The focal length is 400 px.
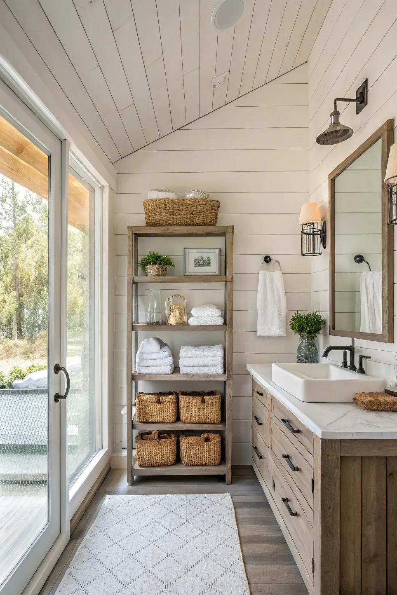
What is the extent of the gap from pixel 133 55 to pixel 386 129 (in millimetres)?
1340

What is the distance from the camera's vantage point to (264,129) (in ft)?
10.4

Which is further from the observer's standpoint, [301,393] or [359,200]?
[359,200]

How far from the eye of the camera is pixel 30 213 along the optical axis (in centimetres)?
177

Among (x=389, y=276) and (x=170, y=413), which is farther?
(x=170, y=413)

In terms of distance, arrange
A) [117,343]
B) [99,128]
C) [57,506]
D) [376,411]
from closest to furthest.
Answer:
[376,411], [57,506], [99,128], [117,343]

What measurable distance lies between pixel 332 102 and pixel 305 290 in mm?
1299

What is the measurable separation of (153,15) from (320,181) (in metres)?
1.49

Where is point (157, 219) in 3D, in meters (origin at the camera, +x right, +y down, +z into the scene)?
(-0.29, -0.56, 2.87)

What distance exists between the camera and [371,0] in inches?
79.2

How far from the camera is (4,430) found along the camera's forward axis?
152 cm

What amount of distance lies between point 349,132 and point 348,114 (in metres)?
0.32

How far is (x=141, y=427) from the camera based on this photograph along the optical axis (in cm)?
287

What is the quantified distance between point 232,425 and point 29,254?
208 centimetres

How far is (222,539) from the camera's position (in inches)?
84.0

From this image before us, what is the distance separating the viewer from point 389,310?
5.98ft

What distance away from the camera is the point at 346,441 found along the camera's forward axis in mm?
1386

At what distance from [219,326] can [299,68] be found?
2105 millimetres

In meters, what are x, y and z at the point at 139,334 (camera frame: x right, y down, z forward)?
(-0.46, 0.29, 3.16)

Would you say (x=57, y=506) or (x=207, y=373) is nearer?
(x=57, y=506)

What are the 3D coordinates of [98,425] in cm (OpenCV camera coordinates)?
(-74, 94, 297)

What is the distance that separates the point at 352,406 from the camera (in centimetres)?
169

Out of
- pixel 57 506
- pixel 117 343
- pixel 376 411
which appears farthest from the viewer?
pixel 117 343
